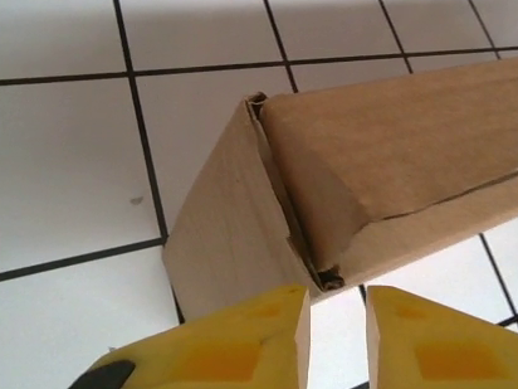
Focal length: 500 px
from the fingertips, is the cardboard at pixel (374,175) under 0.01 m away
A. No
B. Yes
A
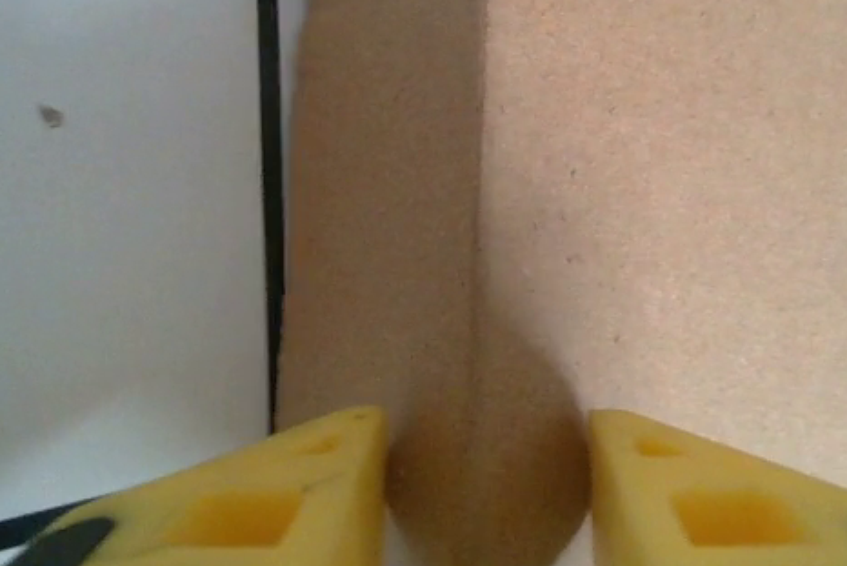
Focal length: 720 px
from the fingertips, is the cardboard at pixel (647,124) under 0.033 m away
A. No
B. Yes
A
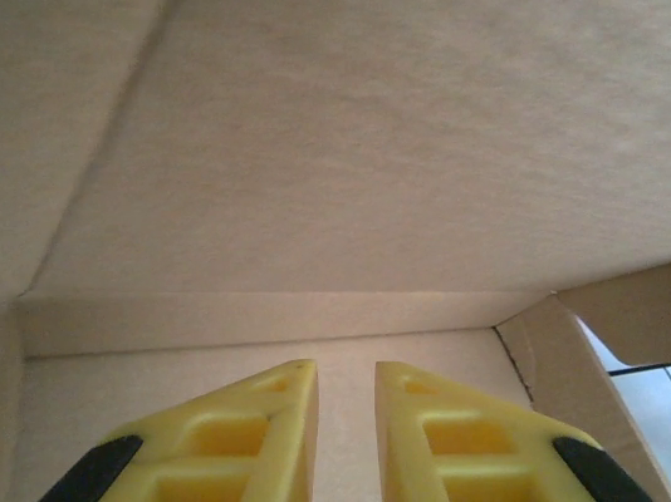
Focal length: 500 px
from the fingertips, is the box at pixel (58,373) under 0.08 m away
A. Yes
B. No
B
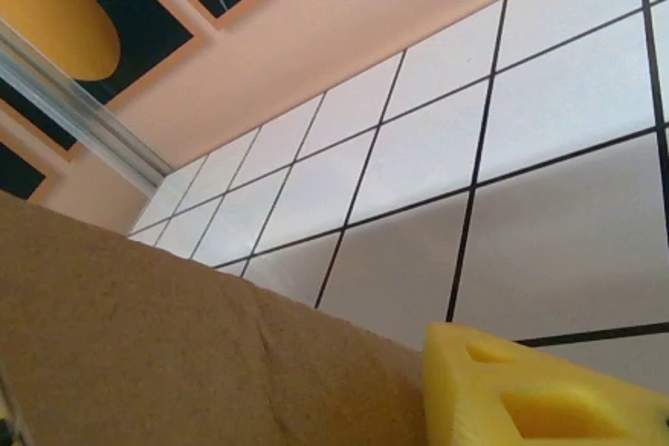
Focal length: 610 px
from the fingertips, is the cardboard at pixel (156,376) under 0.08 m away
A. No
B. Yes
B
